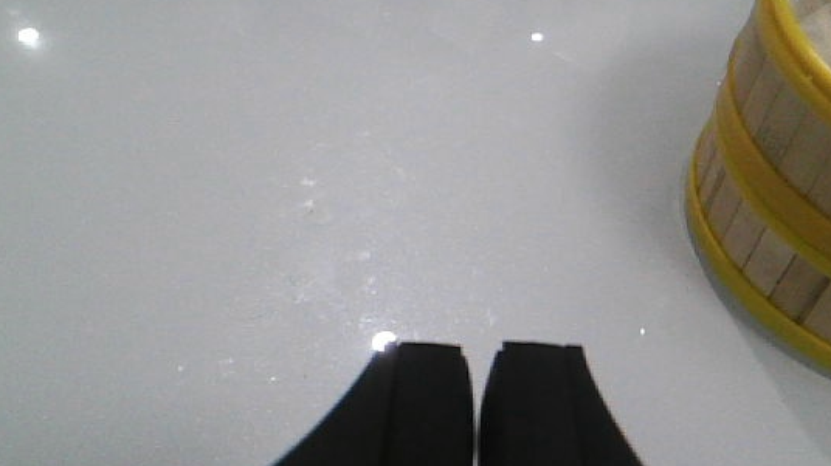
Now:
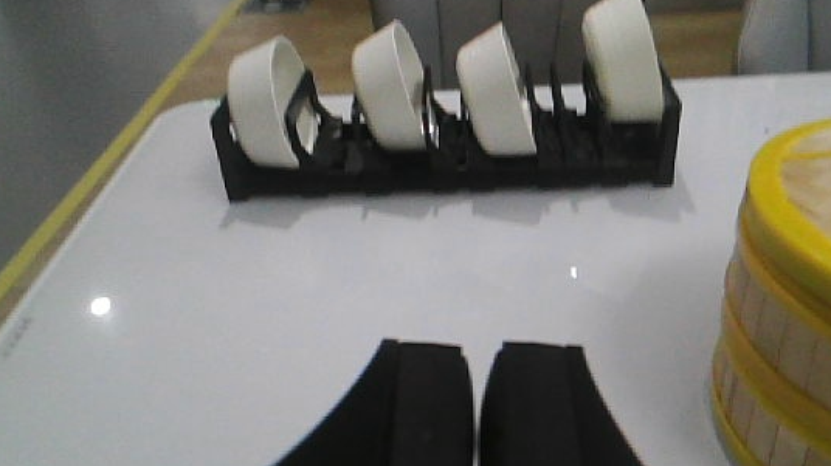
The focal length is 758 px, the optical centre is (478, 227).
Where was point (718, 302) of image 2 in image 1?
[705, 84]
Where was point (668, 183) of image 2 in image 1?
out of view
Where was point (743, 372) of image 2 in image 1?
[735, 168]
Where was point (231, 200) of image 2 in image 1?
out of view
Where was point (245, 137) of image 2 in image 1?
out of view
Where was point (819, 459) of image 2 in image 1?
[805, 267]
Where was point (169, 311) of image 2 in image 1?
[67, 53]
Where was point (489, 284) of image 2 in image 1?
[449, 46]
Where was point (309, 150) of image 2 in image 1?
out of view
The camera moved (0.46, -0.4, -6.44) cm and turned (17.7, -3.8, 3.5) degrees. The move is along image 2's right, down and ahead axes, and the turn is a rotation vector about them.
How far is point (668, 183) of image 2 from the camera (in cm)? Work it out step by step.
Match in image 1: out of view, so can't triangulate
Depth ≈ 68.0 cm
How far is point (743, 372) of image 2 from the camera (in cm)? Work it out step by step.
Match in image 1: (735, 168)
Lens distortion: small
Without the rotation = (735, 168) rotated by (-17.7, 3.8, -3.5) degrees = (802, 389)
Disparity in x = 802 - 743 = 59 px
Pixels from centre = 802 - 478 = 324 px
Depth = (focal length · move right - pixels from centre · move ahead) / disparity = (758 · 0.46 - 324 · (-6.44)) / 59 = (348.68 - (-2086.56)) / 59 = 2435.24 / 59 = 41.3 cm
